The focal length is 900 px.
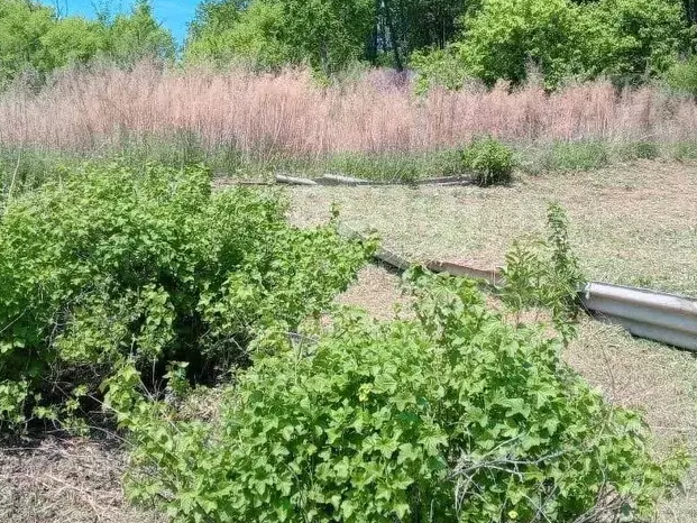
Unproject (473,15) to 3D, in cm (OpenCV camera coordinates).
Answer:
(454, -898, 3208)

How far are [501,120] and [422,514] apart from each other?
9.95 m

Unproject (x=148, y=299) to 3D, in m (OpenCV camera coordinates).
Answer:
(-0.79, 0.15, 3.62)

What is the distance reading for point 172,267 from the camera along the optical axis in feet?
12.4

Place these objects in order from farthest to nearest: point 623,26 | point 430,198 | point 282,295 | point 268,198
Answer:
point 623,26 > point 430,198 > point 268,198 > point 282,295

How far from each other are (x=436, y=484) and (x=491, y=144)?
778cm

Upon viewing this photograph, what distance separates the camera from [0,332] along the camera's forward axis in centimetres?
349

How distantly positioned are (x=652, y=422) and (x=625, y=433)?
1.89m

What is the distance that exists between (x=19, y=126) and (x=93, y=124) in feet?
2.28

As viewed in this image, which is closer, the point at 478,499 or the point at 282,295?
the point at 478,499

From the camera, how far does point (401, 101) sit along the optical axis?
436 inches

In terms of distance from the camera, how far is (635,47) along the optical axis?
2074 centimetres

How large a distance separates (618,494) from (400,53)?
41564 millimetres

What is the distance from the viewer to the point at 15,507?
10.7ft

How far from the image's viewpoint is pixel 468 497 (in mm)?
1998

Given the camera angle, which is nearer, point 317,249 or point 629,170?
point 317,249

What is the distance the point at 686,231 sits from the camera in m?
7.09

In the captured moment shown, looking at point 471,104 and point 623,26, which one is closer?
point 471,104

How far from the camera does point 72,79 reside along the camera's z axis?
1013cm

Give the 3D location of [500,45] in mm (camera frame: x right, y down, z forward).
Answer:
(2811, -4009, 16341)

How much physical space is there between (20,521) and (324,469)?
5.52 ft

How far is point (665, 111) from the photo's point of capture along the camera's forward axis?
12.9 m

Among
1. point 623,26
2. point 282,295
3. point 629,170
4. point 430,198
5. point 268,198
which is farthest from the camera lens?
point 623,26
